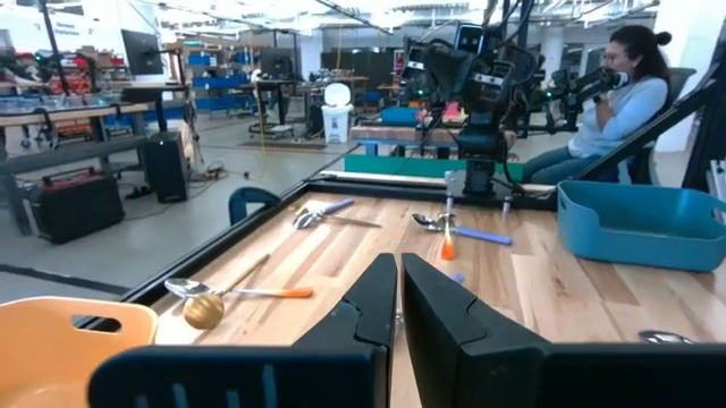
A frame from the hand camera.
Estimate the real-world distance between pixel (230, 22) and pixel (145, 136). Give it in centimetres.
237
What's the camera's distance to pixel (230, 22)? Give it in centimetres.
492
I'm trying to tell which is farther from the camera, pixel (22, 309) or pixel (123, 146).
pixel (123, 146)
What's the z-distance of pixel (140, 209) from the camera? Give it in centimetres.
326
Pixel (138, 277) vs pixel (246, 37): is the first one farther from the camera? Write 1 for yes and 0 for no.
0
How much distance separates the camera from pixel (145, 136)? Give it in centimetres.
344
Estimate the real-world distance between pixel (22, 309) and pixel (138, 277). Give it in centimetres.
218
